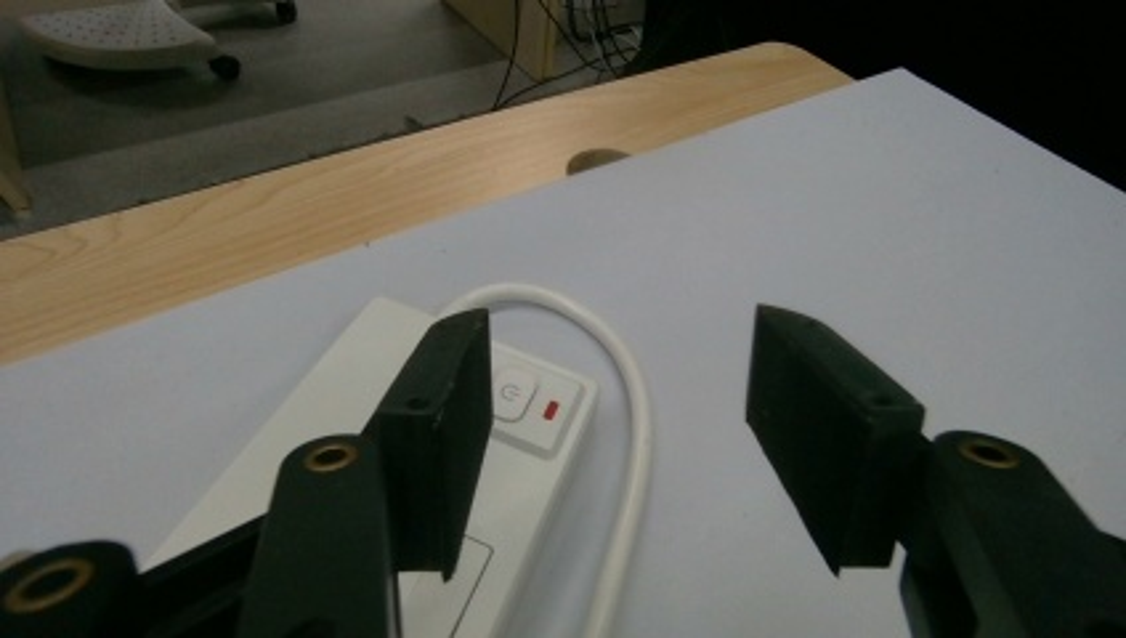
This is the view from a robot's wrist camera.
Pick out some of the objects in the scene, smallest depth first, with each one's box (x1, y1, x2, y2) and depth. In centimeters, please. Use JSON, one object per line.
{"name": "white power strip", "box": [146, 298, 598, 638], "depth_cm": 17.5}
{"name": "white office chair", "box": [21, 0, 297, 80], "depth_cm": 132.4}

